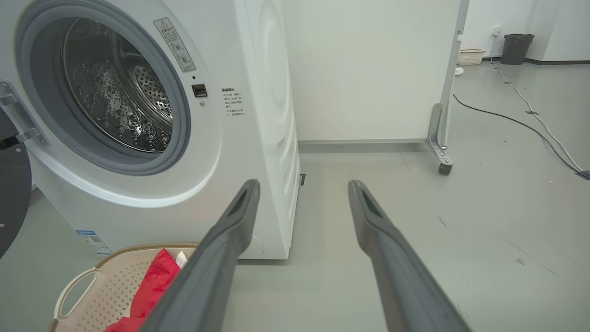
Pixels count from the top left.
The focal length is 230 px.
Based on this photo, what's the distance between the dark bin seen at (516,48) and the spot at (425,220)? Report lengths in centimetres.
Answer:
265.9 centimeters
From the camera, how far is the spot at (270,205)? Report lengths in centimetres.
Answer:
46.4 centimeters
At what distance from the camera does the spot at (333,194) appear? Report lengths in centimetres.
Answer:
79.7 centimeters
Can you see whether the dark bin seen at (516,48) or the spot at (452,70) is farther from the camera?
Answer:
the dark bin seen at (516,48)
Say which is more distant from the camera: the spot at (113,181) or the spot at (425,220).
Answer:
the spot at (425,220)
